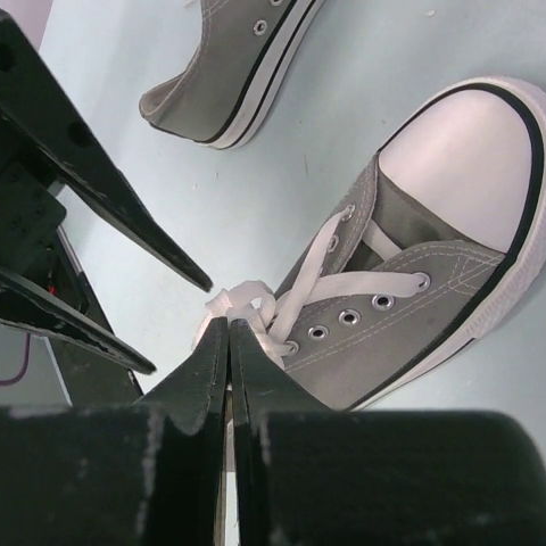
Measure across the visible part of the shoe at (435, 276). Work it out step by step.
Actual size ≈ 8.8 cm
Endpoints: (352, 186), (487, 333)
Apparent size = √((487 - 352)² + (333 - 186)²) = 200 px
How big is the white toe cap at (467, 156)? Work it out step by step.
Actual size ≈ 5.6 cm
Endpoints: (415, 118), (526, 198)
Apparent size = √((526 - 415)² + (198 - 118)²) = 137 px
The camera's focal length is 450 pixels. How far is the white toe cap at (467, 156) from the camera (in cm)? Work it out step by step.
Distance = focal length · actual size / apparent size = 450 · 5.6 / 137 = 18.4 cm
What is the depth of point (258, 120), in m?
0.304
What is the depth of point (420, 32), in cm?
23.2
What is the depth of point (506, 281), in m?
0.179
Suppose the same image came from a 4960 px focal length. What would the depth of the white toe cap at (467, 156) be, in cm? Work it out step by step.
Distance = focal length · actual size / apparent size = 4960 · 5.6 / 137 = 202.7 cm
